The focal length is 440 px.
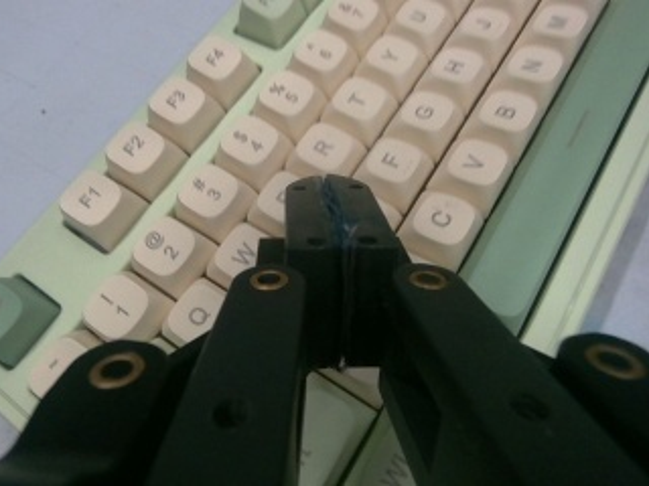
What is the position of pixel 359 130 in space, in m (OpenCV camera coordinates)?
(0.010, -0.032, 0.126)

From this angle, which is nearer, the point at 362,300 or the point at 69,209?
the point at 362,300

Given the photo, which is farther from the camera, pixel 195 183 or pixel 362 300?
pixel 195 183

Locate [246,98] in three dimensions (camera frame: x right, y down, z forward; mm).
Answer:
(-25, -46, 137)

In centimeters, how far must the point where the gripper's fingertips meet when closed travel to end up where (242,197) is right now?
2.5

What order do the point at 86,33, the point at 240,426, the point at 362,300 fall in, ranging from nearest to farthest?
the point at 240,426 < the point at 362,300 < the point at 86,33

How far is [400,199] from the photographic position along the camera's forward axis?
0.116 meters

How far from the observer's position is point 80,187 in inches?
4.64

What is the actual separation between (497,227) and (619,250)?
0.049m

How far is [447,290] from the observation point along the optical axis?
0.076m

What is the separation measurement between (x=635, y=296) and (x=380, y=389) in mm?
84

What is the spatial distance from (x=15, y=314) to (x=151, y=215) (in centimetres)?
4.2

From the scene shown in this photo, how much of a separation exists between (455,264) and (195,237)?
6.6 cm

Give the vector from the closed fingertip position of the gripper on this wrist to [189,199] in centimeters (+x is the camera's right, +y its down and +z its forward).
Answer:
(-3.5, -0.7, 0.8)

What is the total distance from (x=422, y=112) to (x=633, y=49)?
0.206ft

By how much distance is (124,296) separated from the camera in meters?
0.107

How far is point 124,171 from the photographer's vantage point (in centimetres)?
12.0

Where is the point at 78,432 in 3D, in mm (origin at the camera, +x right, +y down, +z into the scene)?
(-29, 22, 50)

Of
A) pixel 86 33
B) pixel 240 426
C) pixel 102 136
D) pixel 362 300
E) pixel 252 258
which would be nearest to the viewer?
pixel 240 426

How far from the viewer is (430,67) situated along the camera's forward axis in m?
0.132

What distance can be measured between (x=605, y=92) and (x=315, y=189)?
0.086 metres

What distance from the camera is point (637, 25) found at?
132 mm

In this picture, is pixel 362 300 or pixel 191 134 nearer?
pixel 362 300

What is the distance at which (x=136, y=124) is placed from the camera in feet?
0.408

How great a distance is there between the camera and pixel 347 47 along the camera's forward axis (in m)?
0.135

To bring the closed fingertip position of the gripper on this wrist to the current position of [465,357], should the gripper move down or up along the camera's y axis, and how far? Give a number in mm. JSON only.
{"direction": "down", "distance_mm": 20}

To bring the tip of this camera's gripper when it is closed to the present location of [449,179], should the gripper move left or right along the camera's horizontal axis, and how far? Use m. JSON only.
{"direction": "right", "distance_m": 0.033}
